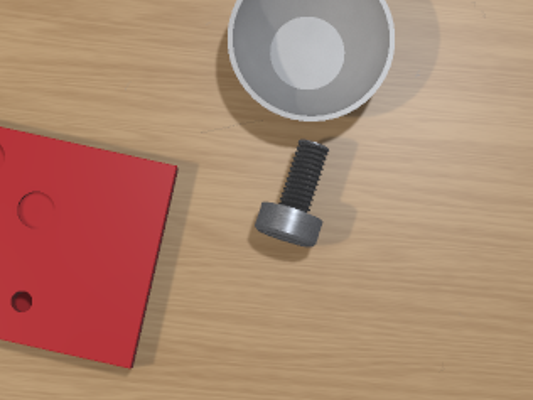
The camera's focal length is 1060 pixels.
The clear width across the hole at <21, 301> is 13mm.
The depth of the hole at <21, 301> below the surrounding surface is 14mm.
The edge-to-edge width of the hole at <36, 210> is 22mm.
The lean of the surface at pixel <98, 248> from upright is 90 deg.
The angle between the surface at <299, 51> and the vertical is 90 deg.
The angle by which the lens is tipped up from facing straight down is 7 deg.
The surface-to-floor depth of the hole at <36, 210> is 3mm.
